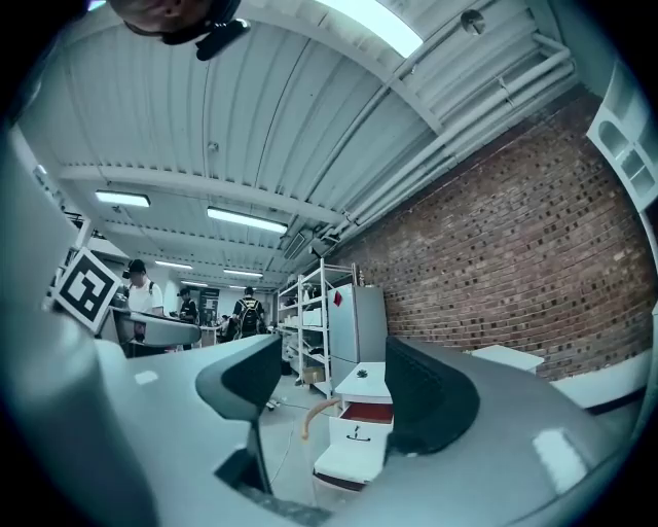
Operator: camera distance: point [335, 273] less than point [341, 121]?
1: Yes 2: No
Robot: 2
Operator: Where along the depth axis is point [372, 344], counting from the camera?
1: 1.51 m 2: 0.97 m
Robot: 1
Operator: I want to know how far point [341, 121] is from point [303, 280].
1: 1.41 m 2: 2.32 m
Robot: 2
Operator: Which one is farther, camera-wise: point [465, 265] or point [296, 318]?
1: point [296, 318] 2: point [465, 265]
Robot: 1
